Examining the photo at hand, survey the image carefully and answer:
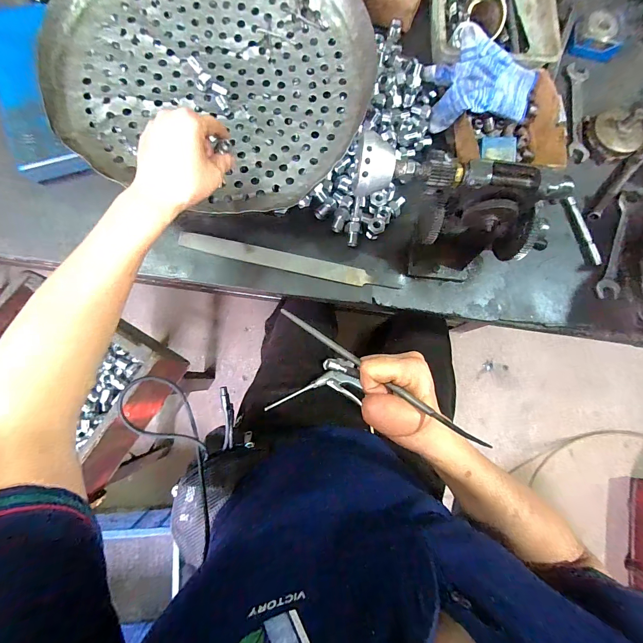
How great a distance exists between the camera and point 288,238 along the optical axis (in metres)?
0.447

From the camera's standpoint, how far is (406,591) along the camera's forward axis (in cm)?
18.4

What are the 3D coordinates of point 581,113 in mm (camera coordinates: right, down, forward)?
(408, -326, 506)

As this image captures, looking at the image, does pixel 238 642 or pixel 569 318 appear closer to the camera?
pixel 238 642

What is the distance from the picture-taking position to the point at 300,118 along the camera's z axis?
1.366 feet

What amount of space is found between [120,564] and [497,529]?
101.3cm

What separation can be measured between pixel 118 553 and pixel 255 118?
43.29 inches

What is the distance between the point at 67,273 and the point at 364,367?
244 millimetres

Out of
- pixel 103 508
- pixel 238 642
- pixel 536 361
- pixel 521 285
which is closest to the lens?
pixel 238 642

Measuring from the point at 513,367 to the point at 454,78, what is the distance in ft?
2.989

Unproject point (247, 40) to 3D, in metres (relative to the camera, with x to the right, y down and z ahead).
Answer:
(-0.100, -0.377, 0.433)

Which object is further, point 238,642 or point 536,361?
point 536,361

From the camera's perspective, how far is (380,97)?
1.468ft

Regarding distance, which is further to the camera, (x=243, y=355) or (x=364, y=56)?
(x=243, y=355)

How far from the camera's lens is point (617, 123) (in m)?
0.484

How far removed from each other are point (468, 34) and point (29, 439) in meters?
0.621

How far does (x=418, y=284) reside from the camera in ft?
1.455

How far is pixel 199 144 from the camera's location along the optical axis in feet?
0.963

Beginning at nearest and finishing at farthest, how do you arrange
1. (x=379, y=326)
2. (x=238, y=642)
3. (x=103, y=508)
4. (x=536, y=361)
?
(x=238, y=642)
(x=379, y=326)
(x=103, y=508)
(x=536, y=361)

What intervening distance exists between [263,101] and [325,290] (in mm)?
260

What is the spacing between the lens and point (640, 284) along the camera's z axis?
1.500ft

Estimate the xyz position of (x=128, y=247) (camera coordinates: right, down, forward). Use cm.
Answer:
(-16.1, -6.2, 26.8)

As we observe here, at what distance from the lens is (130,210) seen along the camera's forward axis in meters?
0.273
